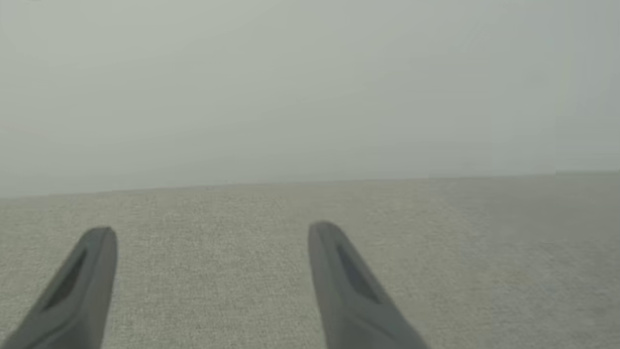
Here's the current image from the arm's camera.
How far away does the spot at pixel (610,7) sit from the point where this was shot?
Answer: 71.7 cm
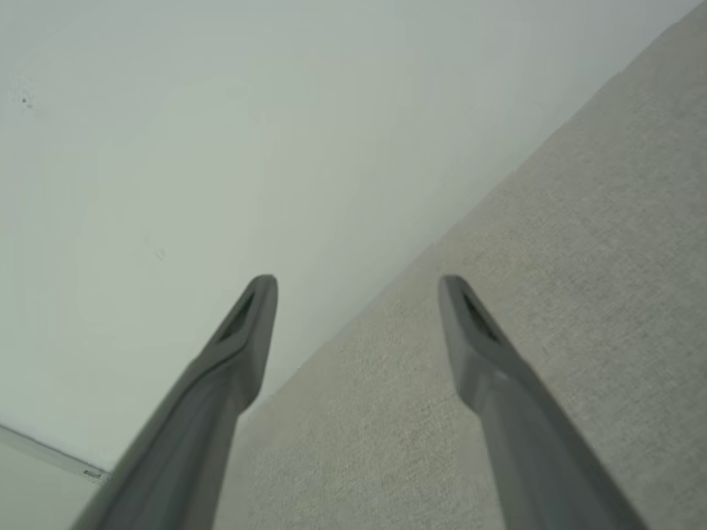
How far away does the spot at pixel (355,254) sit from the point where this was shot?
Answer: 65.7 cm
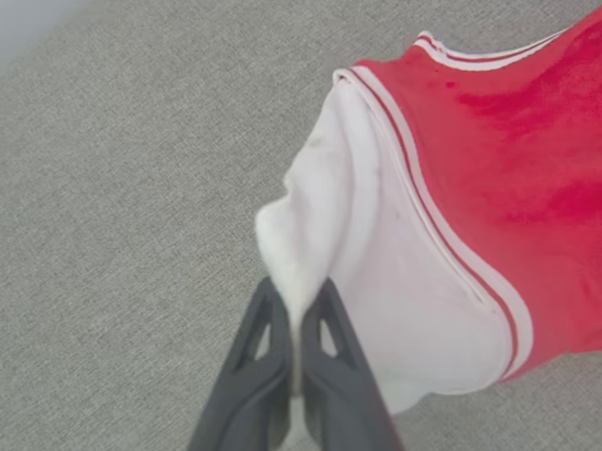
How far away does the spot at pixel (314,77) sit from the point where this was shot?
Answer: 28.7 cm
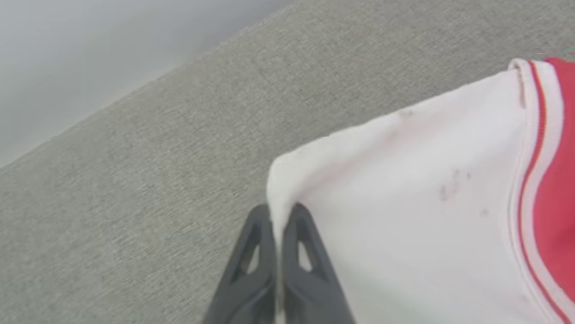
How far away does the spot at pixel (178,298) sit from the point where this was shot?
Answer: 21.4 cm
